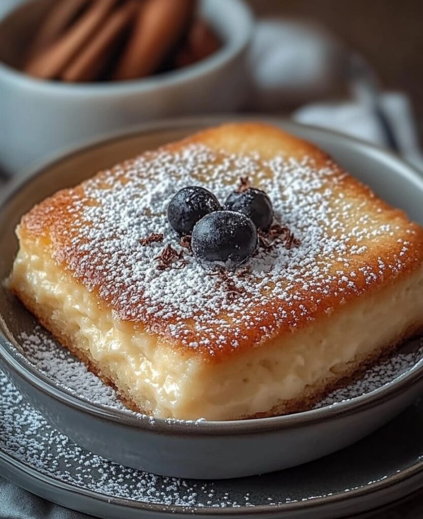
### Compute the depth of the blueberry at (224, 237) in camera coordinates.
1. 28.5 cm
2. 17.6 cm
1

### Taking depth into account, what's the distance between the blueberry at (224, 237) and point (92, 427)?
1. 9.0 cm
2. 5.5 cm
2

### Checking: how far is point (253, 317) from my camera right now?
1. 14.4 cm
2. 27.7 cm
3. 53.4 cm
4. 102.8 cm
2

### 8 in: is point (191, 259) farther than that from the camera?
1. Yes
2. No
1

